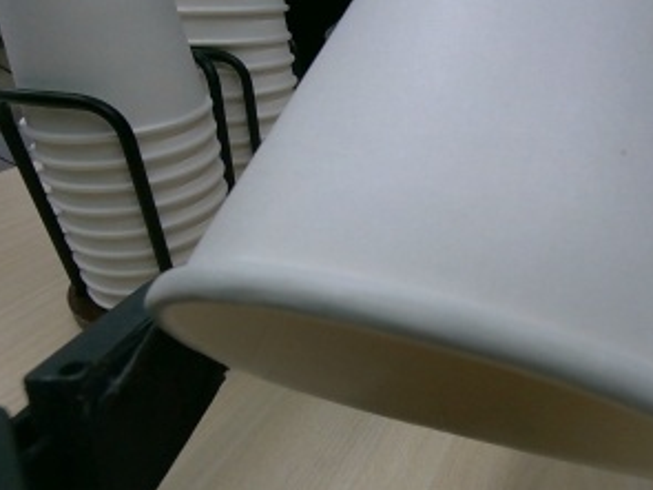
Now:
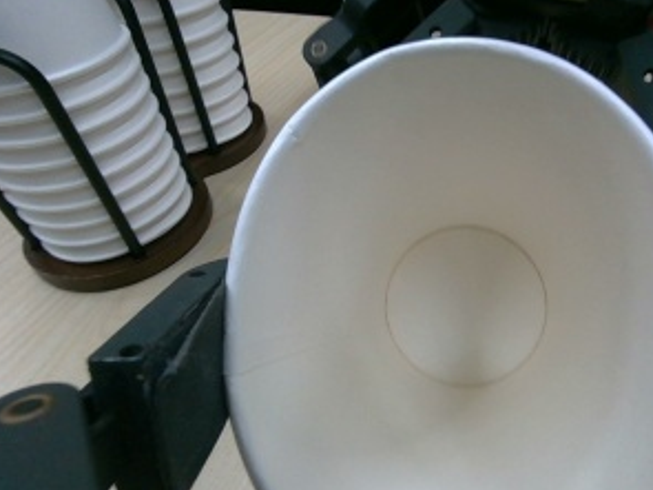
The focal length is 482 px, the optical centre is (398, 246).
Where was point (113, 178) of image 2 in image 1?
[171, 231]
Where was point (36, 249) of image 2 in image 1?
[80, 295]
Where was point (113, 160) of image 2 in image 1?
[175, 214]
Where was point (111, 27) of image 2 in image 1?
[197, 95]
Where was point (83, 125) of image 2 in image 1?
[154, 177]
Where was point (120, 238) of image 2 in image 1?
hidden
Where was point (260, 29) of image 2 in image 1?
hidden
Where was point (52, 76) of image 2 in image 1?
[137, 129]
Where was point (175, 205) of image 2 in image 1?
hidden
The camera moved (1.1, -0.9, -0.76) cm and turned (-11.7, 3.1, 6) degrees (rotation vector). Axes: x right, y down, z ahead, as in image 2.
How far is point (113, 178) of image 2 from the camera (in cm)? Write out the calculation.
In image 1: (171, 231)
Lens distortion: small
With the camera's turn undone = (171, 231) rotated by (11.7, -3.1, -6) degrees = (127, 156)
Shift in y = 156 - 178 = -22 px
Pixels from centre = 156 - 246 = -90 px
Depth = (focal length · move down - pixels from centre · move ahead) / shift = (482 · (-0.9) - (-90) · (-0.76)) / (-22) = (-433.8 - 68.4) / (-22) = -502.2 / (-22) = 22.8 cm
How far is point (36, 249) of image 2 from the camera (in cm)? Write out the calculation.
In image 1: (80, 295)
Lens distortion: small
With the camera's turn undone = (80, 295) rotated by (11.7, -3.1, -6) degrees = (46, 232)
Shift in y = 232 - 249 = -17 px
Pixels from centre = 232 - 246 = -14 px
Depth = (focal length · move down - pixels from centre · move ahead) / shift = (482 · (-0.9) - (-14) · (-0.76)) / (-17) = (-433.8 - 10.64) / (-17) = -444.44 / (-17) = 26.1 cm
